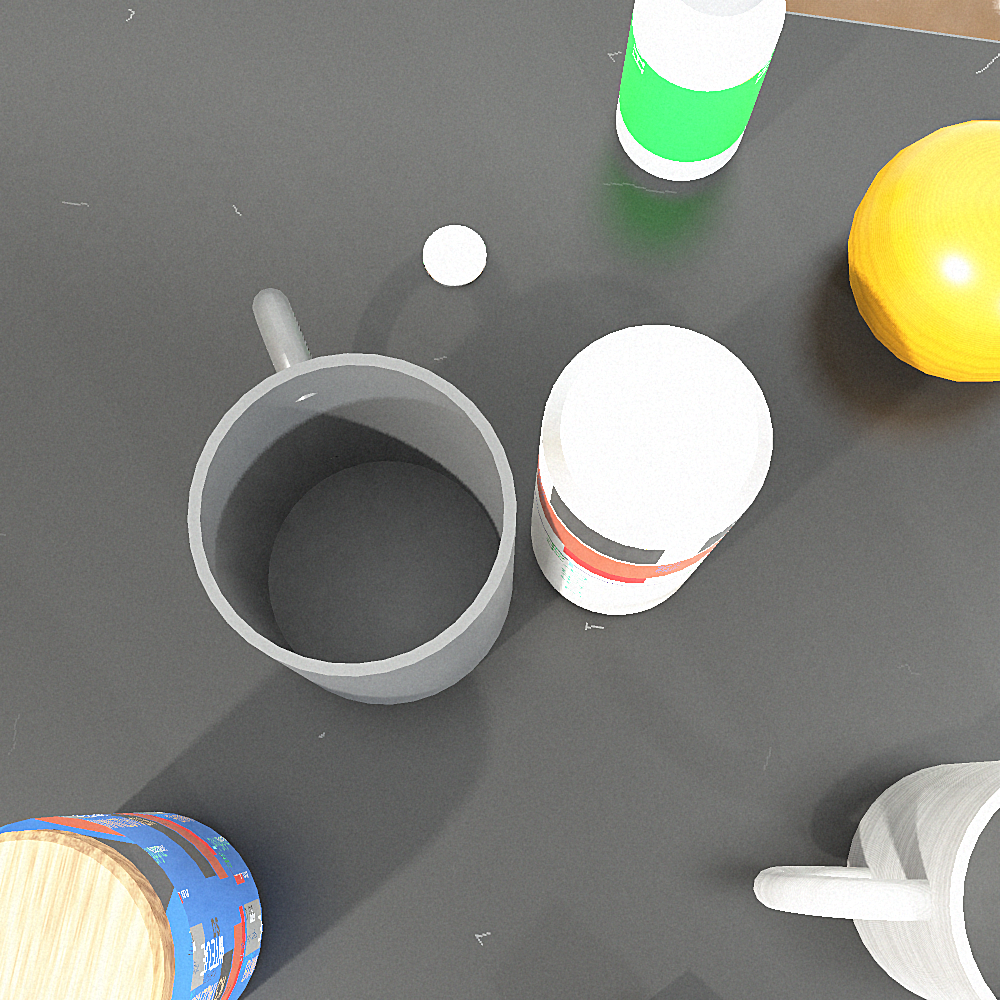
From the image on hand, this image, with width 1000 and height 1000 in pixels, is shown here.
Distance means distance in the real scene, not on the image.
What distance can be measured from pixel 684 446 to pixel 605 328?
152 millimetres

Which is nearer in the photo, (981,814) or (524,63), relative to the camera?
(981,814)

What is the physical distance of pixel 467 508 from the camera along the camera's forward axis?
0.468 metres

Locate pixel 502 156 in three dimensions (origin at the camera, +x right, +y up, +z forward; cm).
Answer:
(0.1, 11.4, 49.5)

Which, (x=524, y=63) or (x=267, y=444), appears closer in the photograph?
(x=267, y=444)

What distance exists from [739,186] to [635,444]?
186 millimetres

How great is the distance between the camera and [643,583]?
392 millimetres

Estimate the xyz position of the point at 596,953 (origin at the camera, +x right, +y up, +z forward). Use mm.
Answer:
(29, -135, 446)

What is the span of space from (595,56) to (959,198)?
0.143 meters

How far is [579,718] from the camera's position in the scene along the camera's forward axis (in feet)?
1.506

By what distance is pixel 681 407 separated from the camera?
340 mm

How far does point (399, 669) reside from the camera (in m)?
0.354

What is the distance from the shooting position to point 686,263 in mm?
488

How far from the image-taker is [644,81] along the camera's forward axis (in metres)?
0.442

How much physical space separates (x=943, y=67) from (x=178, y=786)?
34.2 centimetres

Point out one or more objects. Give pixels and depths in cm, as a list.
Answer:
- mug [355,520]: 46.7 cm

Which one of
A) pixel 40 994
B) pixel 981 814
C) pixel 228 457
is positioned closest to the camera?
pixel 40 994

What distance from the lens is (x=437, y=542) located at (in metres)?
0.466
